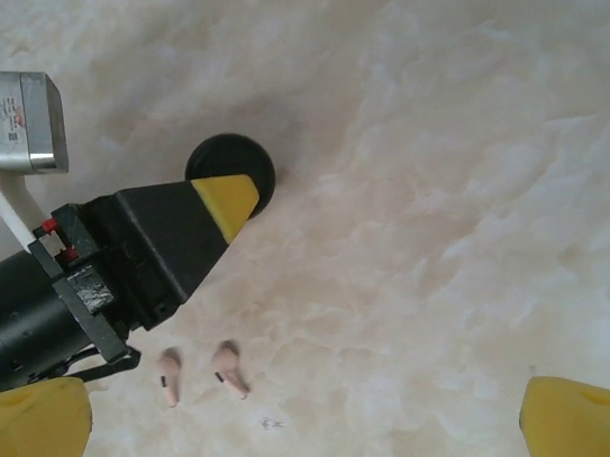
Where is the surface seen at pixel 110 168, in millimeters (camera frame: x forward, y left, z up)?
(346, 153, 47)

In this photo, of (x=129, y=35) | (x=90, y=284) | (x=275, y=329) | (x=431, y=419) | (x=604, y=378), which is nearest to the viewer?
(x=90, y=284)

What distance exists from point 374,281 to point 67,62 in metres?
0.328

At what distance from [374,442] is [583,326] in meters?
0.123

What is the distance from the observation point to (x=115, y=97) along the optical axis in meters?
0.352

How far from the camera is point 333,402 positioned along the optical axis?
0.253 metres

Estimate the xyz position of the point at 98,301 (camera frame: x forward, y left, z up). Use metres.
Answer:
(0.172, 0.081, -0.029)

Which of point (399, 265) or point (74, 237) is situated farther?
point (399, 265)

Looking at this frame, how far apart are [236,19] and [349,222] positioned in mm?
169

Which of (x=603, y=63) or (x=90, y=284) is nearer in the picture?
(x=90, y=284)

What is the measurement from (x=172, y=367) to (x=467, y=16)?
285mm

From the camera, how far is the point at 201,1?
32.5 cm

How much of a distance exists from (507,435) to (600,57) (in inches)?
7.53

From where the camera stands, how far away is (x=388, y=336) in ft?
0.801

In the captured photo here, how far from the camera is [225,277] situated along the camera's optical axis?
11.50 inches

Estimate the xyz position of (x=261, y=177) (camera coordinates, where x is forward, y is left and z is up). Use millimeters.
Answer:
(263, 26, 30)

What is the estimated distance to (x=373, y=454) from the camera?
0.241 metres

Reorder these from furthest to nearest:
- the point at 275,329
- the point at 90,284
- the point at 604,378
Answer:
1. the point at 275,329
2. the point at 604,378
3. the point at 90,284

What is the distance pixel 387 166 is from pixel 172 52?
19.2 centimetres

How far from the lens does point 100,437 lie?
0.323 meters

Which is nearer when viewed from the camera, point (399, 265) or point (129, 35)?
point (399, 265)

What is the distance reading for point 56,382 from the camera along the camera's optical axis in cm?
8.5

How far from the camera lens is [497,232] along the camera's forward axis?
0.227 metres
